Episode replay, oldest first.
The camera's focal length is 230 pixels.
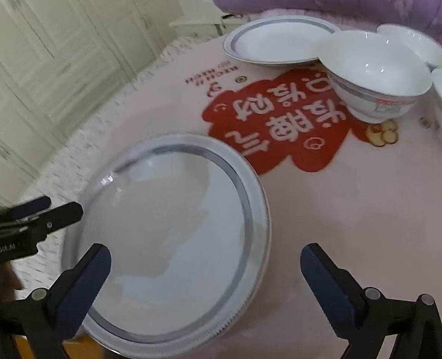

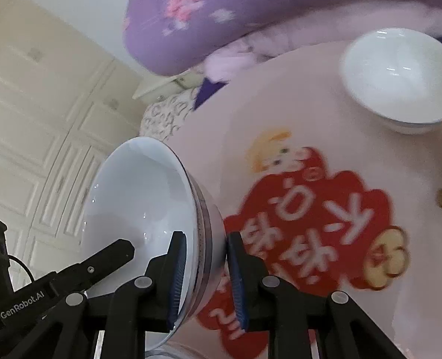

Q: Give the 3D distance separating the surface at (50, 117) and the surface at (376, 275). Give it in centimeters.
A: 197.4 centimetres
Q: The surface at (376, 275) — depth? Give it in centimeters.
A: 13.8 centimetres
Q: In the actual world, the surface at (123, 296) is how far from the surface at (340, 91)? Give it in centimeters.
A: 27.6 centimetres
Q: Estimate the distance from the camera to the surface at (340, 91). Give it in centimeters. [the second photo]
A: 22.7 centimetres
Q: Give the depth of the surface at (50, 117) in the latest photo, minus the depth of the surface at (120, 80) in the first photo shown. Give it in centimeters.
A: -31.6 centimetres
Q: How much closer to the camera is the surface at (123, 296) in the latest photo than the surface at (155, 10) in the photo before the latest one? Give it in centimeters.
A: 148.6 centimetres
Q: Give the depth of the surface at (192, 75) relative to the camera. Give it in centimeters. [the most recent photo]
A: 117.5 centimetres
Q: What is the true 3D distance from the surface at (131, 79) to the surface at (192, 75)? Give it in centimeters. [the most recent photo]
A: 102.6 centimetres
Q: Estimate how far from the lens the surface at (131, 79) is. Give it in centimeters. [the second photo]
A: 186.8 centimetres
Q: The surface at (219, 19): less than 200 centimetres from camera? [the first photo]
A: Yes
